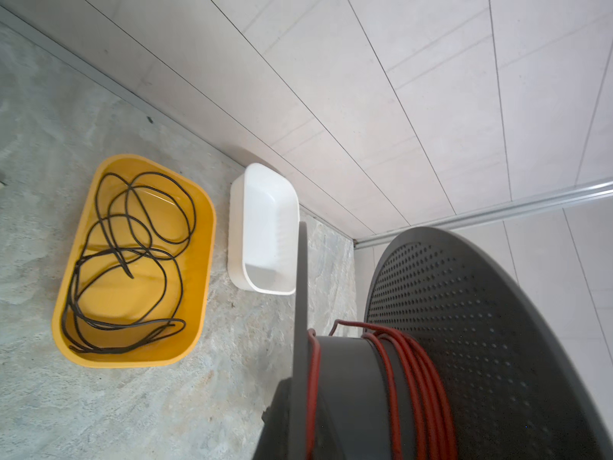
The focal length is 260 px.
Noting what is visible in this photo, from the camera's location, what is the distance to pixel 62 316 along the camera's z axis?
0.814 ft

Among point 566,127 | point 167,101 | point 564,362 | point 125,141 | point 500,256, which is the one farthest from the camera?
point 500,256

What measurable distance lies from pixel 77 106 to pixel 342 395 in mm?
468

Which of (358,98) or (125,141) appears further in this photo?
(358,98)

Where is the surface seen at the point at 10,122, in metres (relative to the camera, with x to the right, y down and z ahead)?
(-0.347, -0.119, 0.288)

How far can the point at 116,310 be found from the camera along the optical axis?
324 mm

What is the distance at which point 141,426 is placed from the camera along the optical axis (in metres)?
0.32

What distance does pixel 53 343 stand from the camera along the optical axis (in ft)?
0.89

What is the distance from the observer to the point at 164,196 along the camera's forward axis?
405mm

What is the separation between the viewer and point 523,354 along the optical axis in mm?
74

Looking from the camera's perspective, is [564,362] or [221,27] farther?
[221,27]

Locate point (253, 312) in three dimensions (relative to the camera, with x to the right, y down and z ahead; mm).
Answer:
(-111, 159, 513)

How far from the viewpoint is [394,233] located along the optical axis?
92.6 centimetres

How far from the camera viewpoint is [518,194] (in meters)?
0.72

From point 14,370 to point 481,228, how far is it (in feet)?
3.27

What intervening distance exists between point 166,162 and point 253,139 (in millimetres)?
179

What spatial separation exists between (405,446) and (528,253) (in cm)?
82.9
